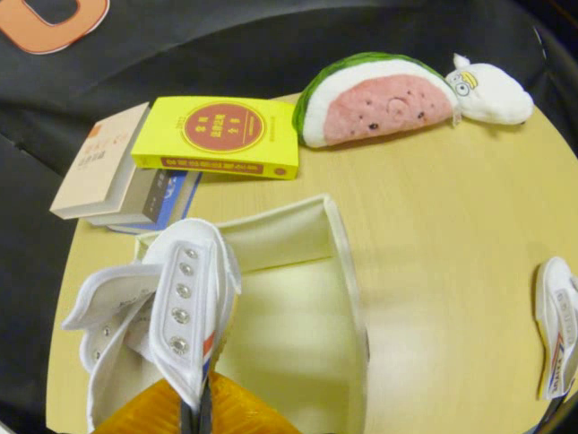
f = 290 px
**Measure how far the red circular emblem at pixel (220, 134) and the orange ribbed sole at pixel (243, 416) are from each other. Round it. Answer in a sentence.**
The direct distance between the red circular emblem at pixel (220, 134) and the orange ribbed sole at pixel (243, 416) works out to 0.45 meters.

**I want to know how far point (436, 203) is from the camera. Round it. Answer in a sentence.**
The camera sees point (436, 203) at a depth of 0.40 meters.

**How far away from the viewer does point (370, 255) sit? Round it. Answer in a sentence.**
The range from the camera to point (370, 255) is 0.38 meters.

